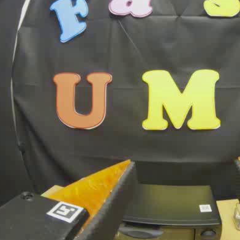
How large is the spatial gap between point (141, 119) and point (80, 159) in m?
0.417

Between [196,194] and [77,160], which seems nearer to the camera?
[196,194]

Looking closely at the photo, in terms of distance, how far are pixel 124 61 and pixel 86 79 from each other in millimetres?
233

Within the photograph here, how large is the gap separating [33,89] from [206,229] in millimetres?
1127

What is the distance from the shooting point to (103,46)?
1.007 meters

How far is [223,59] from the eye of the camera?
2.676 ft

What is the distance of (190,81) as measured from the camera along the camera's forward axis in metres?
0.874

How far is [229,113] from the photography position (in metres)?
0.823

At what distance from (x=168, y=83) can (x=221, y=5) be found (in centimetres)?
56.6

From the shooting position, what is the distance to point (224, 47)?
2.639ft

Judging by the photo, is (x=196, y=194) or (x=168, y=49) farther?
(x=168, y=49)

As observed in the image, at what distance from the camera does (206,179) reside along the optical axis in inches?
34.07

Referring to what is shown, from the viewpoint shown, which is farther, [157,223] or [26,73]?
[26,73]

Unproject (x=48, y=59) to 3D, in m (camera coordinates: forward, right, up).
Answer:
(1.108, -0.451, 0.383)

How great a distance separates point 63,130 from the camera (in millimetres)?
1083

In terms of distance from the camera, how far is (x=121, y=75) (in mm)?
985

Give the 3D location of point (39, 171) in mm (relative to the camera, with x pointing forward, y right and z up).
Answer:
(1159, -532, -373)
